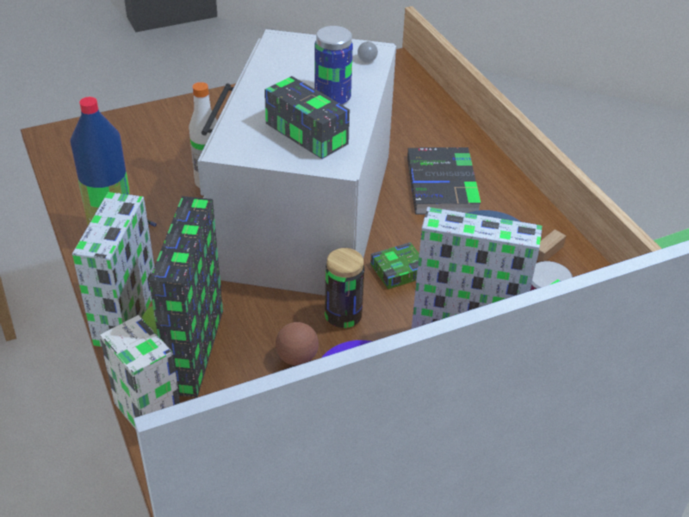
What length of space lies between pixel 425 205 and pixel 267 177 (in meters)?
0.44

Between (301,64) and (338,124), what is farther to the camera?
(301,64)

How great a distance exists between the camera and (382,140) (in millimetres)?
1867

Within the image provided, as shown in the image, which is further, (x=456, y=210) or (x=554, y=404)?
(x=456, y=210)

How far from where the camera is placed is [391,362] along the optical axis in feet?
3.63

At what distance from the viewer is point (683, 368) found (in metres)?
1.43

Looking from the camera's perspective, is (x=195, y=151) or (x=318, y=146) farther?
(x=195, y=151)

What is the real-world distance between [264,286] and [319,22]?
2728mm

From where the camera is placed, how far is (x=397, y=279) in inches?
68.43

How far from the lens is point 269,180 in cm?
157.3

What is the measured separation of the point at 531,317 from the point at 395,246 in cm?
64.3

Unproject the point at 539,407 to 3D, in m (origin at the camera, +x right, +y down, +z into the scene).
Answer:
(0.275, 0.211, 1.325)

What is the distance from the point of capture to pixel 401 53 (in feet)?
7.80

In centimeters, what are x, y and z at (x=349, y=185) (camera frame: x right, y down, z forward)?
(0.8, -12.0, 154.9)

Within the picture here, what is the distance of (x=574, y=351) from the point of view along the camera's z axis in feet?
4.15

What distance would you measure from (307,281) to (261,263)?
0.294ft

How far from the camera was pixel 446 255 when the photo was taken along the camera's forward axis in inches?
58.29
